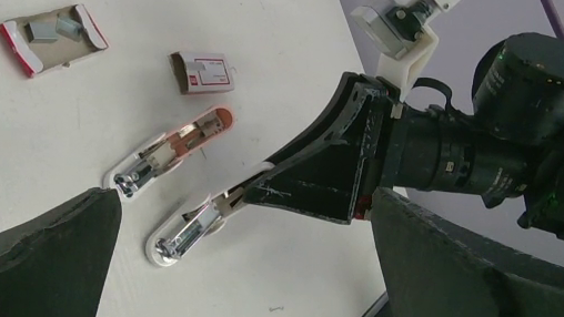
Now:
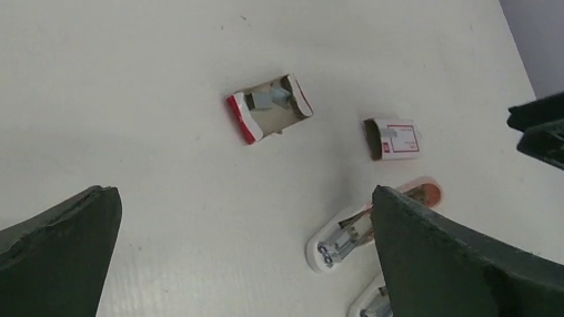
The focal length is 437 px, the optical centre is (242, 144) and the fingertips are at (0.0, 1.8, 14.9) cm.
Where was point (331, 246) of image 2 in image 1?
[129, 176]
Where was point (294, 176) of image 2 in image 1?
[86, 109]
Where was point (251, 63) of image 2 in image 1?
out of view
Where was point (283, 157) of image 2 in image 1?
[72, 90]
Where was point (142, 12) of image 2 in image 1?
out of view
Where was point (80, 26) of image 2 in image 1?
out of view
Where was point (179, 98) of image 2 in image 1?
out of view
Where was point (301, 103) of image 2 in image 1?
[93, 35]
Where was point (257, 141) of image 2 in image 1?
[36, 73]
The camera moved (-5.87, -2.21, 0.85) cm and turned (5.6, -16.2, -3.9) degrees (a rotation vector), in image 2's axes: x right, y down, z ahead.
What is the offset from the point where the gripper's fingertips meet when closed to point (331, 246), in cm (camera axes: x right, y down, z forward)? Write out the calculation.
Same point in image 1: (129, 176)
Lens distortion: small
With the camera's turn undone = (129, 176) rotated by (-5.6, 16.2, 3.9) degrees = (251, 214)
Disparity in x = 251 − 331 = -80 px
Pixels from centre = 251 − 242 = 9 px
Depth = (focal length × move right − pixels from centre × move ahead) ÷ disparity = (437 × (-5.87) − 9 × 0.85) ÷ (-80) = (-2565.19 − 7.65) ÷ (-80) = -2572.84 ÷ (-80) = 32.2 cm
Right of the camera = (x − centre x) × depth ÷ focal length = (331 − 242) × 32.2 ÷ 437 = 6.6 cm
Down from the camera = (y − centre y) × depth ÷ focal length = (246 − 144) × 32.2 ÷ 437 = 7.5 cm
From the fingertips = (right, down, depth) − fingertips = (6.6, 7.5, 32.2) − (0.0, 1.8, 14.9) = (6.6, 5.7, 17.3) cm
Would the fingertips close on that exact spot? no
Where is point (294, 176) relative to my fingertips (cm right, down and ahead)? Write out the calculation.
Same point in image 1: (86, 109)
Lens distortion: small
With the camera's turn undone = (86, 109) rotated by (-5.6, 16.2, 3.9) degrees = (217, 147)
Disparity in x = 217 − 294 = -77 px
Pixels from centre = 217 − 242 = -25 px
Depth = (focal length × move right − pixels from centre × move ahead) ÷ disparity = (437 × (-5.87) − (-25) × 0.85) ÷ (-77) = (-2565.19 − (-21.25)) ÷ (-77) = -2543.94 ÷ (-77) = 33.0 cm
Right of the camera = (x − centre x) × depth ÷ focal length = (294 − 242) × 33.0 ÷ 437 = 3.9 cm
Down from the camera = (y − centre y) × depth ÷ focal length = (176 − 144) × 33.0 ÷ 437 = 2.4 cm
From the fingertips = (right, down, depth) − fingertips = (3.9, 2.4, 33.0) − (0.0, 1.8, 14.9) = (3.9, 0.6, 18.1) cm
Would the fingertips close on that exact spot? no
